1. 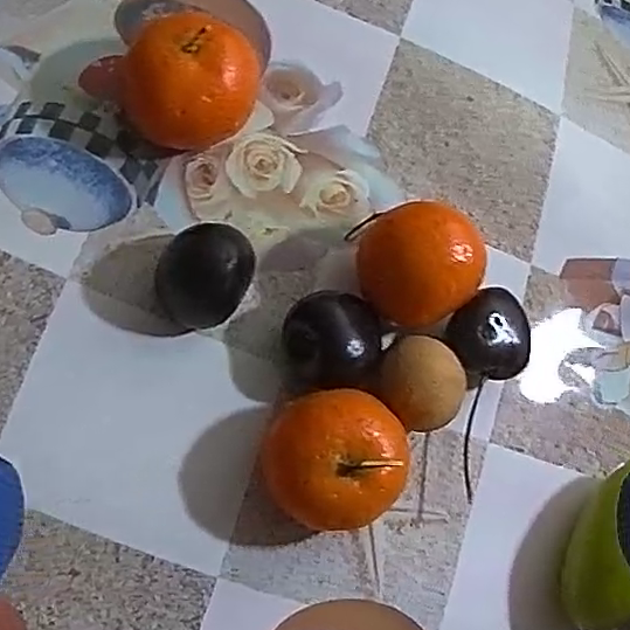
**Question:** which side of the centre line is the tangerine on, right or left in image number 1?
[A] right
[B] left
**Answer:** B

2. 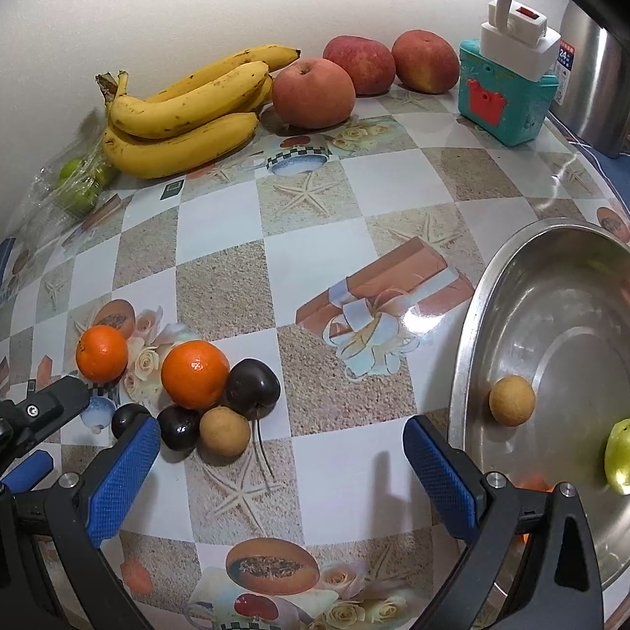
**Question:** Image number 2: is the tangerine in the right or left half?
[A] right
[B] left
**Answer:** B

